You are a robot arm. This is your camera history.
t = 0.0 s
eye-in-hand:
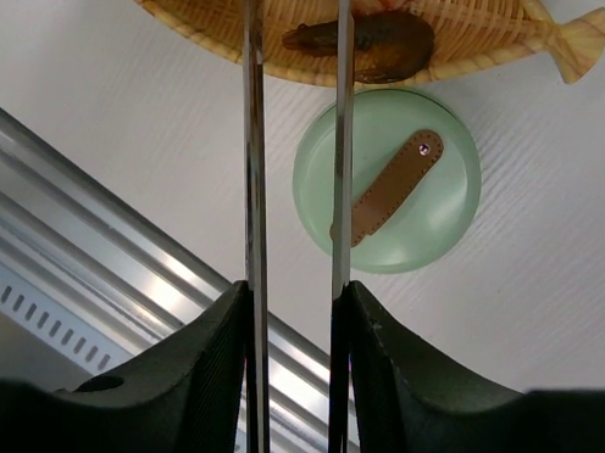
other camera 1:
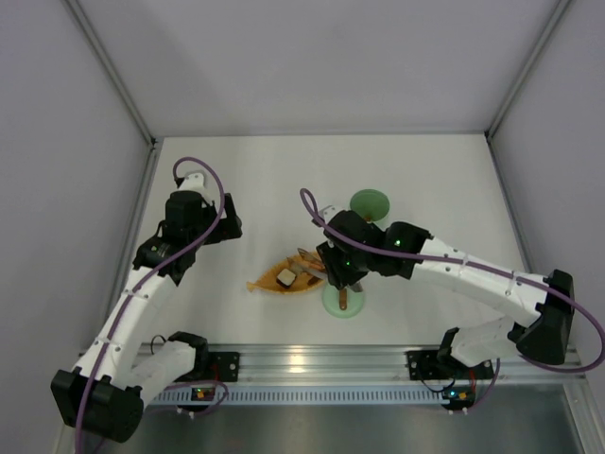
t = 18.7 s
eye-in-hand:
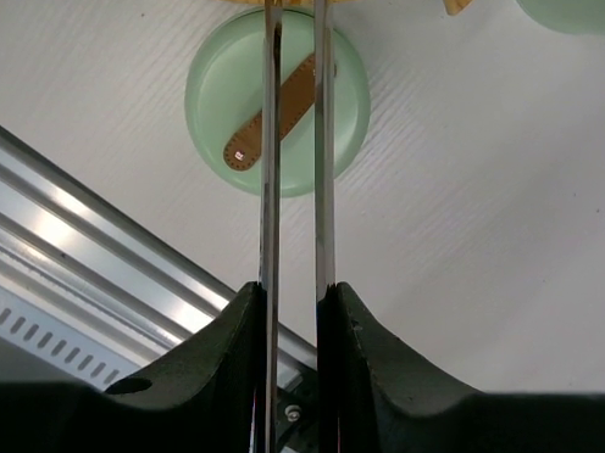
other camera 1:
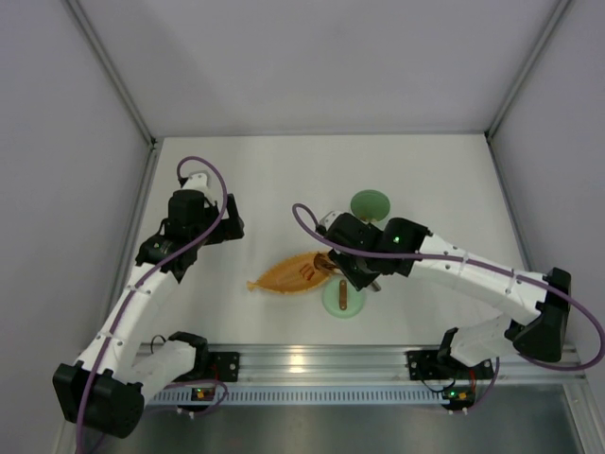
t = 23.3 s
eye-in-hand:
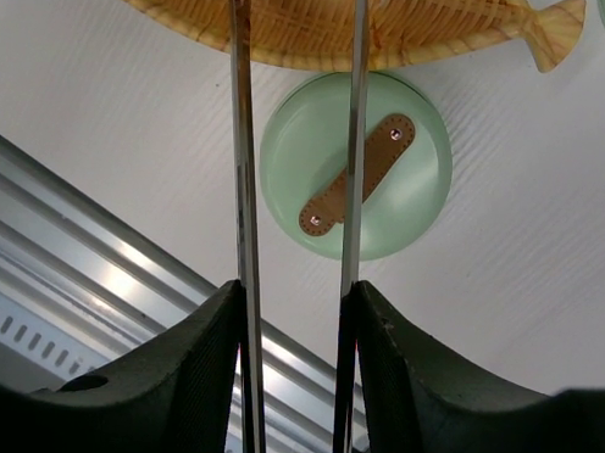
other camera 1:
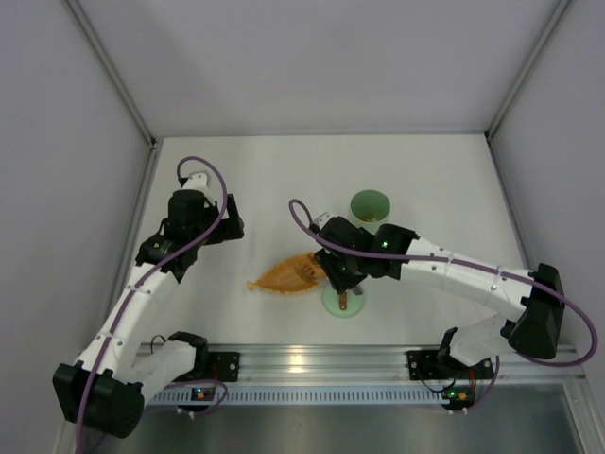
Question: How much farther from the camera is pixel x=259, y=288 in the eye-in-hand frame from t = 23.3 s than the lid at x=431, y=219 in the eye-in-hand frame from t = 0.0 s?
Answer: 4.8 cm

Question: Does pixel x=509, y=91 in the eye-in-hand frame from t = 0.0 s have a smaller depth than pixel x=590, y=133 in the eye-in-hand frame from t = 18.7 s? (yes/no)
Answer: Yes

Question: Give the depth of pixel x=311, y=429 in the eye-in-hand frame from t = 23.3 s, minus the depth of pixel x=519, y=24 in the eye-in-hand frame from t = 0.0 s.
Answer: 14.8 cm

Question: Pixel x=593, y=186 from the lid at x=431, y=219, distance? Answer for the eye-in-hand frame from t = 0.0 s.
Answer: 9.6 cm

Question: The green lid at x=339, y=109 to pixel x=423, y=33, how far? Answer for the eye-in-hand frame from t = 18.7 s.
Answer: 6.7 cm

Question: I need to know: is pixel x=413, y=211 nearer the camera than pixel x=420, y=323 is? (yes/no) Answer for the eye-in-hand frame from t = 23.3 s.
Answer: Yes

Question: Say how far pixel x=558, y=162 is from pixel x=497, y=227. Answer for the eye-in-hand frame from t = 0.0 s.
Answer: 5.0 cm

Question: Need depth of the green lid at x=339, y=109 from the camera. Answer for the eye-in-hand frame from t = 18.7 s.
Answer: 26.8 cm

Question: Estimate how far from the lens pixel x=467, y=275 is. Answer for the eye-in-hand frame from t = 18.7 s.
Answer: 34.8 cm

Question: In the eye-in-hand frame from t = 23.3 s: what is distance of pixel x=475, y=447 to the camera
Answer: 4.8 cm

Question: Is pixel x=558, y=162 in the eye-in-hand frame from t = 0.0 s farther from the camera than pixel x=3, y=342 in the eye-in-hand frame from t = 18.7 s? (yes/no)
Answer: No

